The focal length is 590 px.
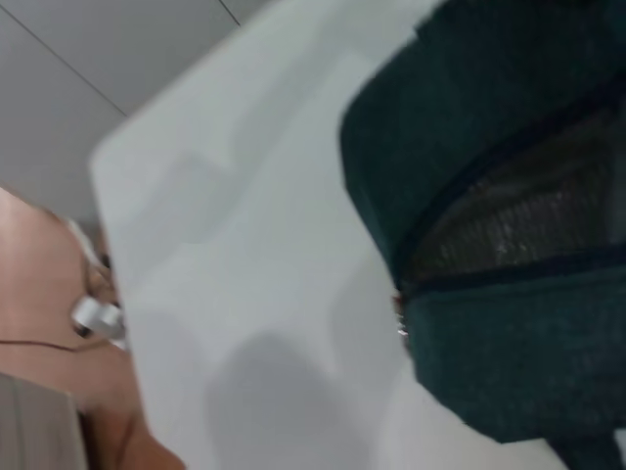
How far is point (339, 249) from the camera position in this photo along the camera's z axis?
1.482 feet

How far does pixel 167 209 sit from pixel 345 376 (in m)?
0.286

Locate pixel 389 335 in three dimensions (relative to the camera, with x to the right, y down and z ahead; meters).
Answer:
(0.046, 0.065, 0.392)

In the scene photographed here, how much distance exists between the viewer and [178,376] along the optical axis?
0.471m

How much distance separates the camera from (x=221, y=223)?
21.26 inches

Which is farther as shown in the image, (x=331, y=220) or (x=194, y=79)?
(x=194, y=79)

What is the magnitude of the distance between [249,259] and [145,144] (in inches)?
10.07

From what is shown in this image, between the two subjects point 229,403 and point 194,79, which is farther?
point 194,79

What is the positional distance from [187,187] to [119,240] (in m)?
0.088

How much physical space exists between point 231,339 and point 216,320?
0.026m

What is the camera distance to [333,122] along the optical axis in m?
0.534

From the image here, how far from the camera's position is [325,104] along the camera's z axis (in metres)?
0.555

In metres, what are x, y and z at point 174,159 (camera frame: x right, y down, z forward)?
(-0.154, -0.083, 0.631)

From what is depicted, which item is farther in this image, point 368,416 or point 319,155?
point 319,155

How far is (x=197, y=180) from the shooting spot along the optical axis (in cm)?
59.1

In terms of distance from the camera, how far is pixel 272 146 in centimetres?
56.3

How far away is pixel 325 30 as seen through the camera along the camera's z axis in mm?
612

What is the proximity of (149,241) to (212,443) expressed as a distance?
0.229 metres

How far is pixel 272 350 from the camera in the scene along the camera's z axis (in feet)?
1.437

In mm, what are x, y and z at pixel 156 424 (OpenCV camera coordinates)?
(-126, 145, 463)

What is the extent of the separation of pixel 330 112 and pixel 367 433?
0.296 meters
